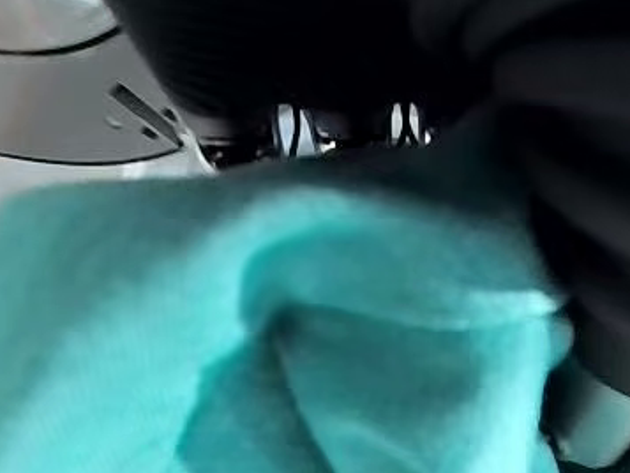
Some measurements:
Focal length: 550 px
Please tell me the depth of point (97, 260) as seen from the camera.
About 79 mm.
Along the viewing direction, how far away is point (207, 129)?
About 106 mm.
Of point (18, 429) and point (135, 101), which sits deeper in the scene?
Point (135, 101).
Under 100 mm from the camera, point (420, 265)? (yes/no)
Yes.
